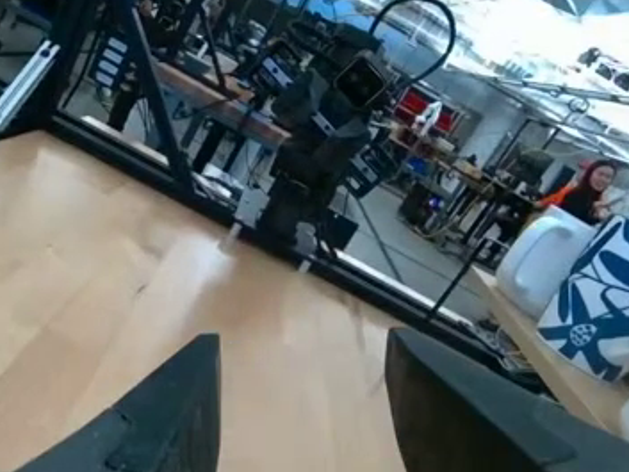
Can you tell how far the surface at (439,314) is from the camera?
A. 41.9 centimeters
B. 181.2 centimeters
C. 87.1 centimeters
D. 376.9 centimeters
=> C
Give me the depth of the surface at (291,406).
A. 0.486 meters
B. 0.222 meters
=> A
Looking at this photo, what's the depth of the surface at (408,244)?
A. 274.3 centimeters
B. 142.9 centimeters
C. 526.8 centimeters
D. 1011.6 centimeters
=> C
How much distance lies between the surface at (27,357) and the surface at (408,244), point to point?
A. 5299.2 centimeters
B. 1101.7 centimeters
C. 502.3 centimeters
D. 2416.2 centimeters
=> C
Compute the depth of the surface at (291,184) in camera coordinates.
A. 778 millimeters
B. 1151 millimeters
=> A
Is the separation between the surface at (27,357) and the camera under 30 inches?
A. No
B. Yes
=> B
